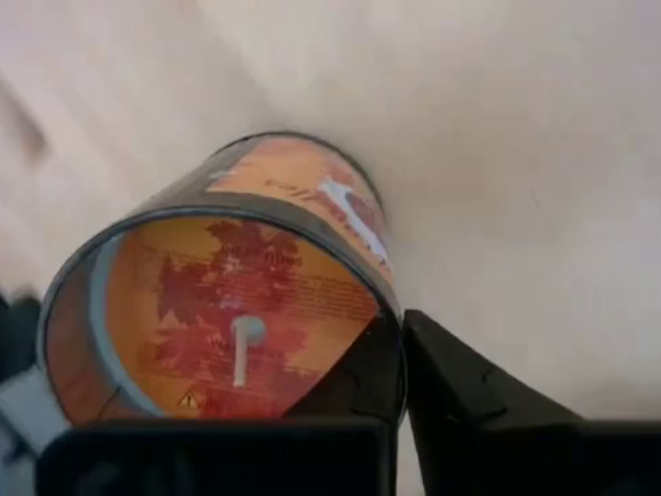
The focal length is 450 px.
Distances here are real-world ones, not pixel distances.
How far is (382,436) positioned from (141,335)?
0.323 feet

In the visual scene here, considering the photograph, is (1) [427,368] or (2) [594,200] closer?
(1) [427,368]

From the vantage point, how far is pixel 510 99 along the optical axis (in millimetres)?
145

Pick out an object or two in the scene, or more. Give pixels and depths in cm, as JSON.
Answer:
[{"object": "orange candle jar", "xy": [230, 320], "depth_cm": 12.0}]

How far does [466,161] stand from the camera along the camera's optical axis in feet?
0.514

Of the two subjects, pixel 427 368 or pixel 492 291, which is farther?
pixel 492 291

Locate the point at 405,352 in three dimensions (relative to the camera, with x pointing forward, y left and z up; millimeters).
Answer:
(88, -15, -21)

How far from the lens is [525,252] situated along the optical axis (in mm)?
160

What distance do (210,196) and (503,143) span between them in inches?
4.15

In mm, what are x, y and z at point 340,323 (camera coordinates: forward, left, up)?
(117, -3, -20)

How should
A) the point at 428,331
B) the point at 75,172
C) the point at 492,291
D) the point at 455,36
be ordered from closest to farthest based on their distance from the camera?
the point at 428,331
the point at 455,36
the point at 492,291
the point at 75,172

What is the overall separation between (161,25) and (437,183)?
0.409ft

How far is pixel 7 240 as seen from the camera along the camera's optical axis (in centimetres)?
25.0

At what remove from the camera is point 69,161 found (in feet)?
0.712

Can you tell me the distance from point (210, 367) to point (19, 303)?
205 millimetres

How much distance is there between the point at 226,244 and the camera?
0.118m

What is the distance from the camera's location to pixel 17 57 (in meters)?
0.207

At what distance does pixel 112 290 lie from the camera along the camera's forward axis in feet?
0.370
